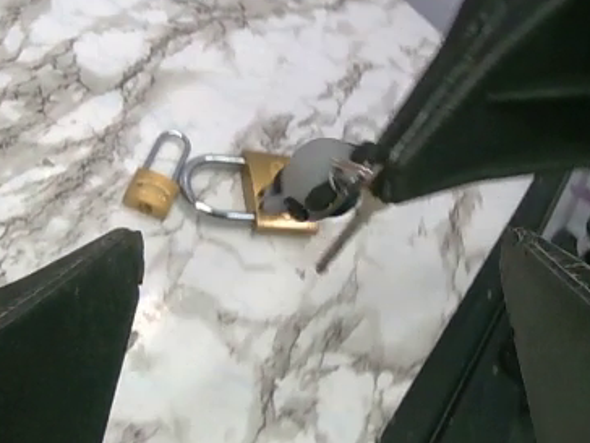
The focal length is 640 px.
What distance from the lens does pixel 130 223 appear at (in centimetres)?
42.0

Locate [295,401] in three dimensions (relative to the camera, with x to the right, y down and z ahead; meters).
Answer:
(0.001, 0.110, 0.403)

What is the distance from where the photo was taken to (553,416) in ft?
0.373

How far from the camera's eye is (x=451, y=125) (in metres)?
0.162

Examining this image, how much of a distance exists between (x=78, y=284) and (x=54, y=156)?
328 millimetres

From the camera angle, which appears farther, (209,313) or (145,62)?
(145,62)

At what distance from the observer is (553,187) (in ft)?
2.171

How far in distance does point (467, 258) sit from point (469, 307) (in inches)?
1.90

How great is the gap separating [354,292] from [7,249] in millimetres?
229

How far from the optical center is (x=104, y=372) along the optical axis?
0.439ft

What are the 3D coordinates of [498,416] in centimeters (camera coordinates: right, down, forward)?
(14.8, 14.1, 46.3)

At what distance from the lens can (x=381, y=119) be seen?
0.596 metres

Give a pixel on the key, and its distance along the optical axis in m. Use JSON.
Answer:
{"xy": [323, 177], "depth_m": 0.175}

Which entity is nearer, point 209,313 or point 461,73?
point 461,73

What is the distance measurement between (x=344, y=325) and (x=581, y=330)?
355mm

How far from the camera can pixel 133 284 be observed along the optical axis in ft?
0.496

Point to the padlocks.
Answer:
(286,226)

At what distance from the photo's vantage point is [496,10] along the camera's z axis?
0.166 metres

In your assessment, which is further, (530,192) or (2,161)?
(530,192)
